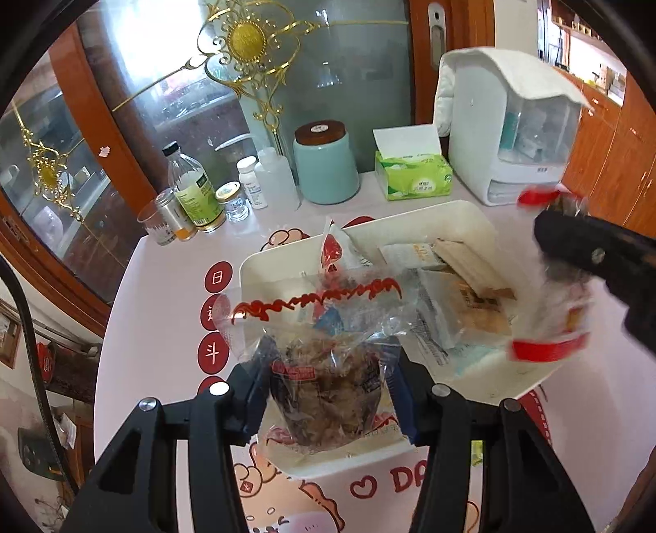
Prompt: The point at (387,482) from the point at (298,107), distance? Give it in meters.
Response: Around 0.587 m.

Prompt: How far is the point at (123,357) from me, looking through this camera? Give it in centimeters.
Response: The camera is 33.0 cm from the point at (123,357).

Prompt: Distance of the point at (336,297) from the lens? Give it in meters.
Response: Its depth is about 0.094 m.

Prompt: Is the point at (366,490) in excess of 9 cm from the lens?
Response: Yes.

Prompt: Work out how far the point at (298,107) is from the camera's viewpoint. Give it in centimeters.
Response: Estimated at 39.5 cm.

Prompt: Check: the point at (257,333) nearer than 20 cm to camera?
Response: Yes.

